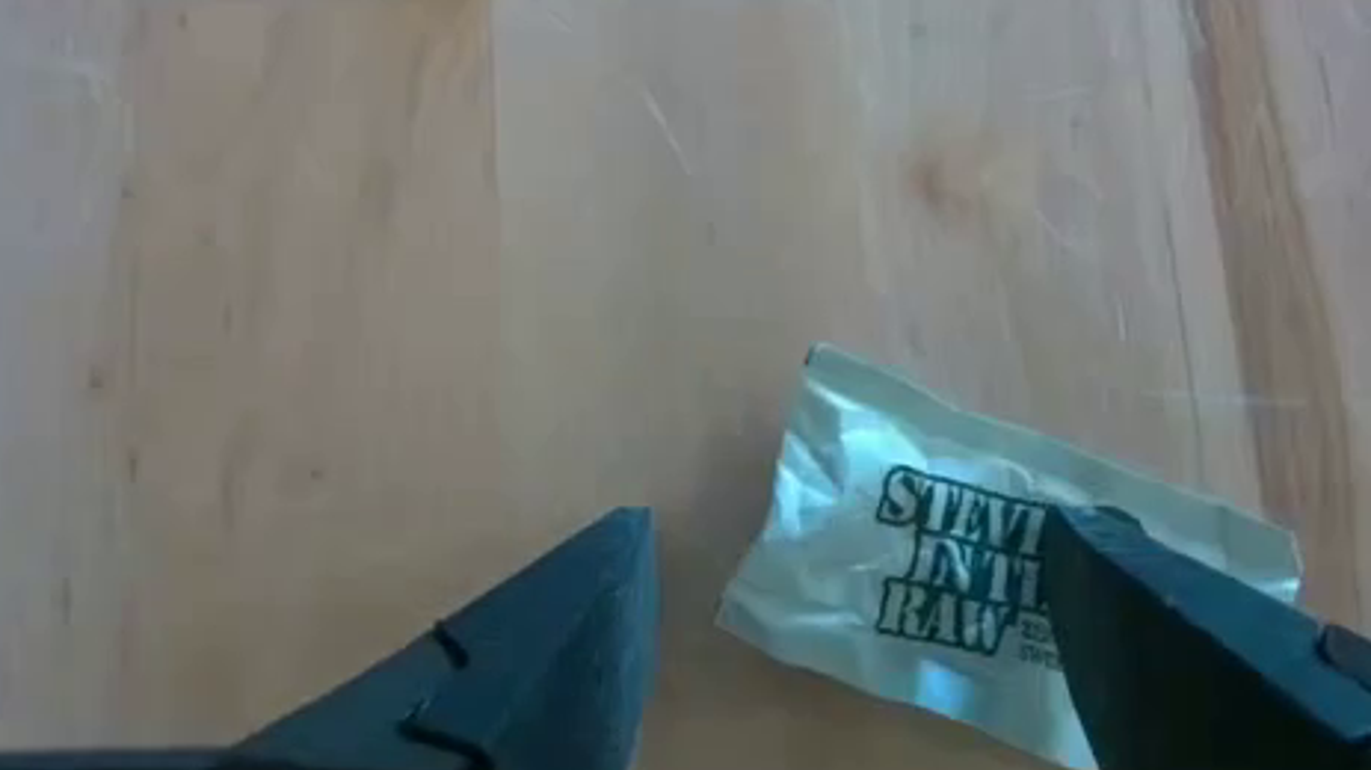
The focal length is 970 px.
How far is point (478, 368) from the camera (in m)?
0.109
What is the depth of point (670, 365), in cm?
10.9
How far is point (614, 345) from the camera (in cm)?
11.0
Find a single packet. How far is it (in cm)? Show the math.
Location: (1008, 587)
Opposite edges: (957, 719), (1066, 443)
Span in the image = √((1066 − 957)² + (719 − 443)²) = 297 px
Actual span ≈ 3.1 cm
Depth = focal length × actual span / span in the image = 970 × 3.1 / 297 = 10.1 cm
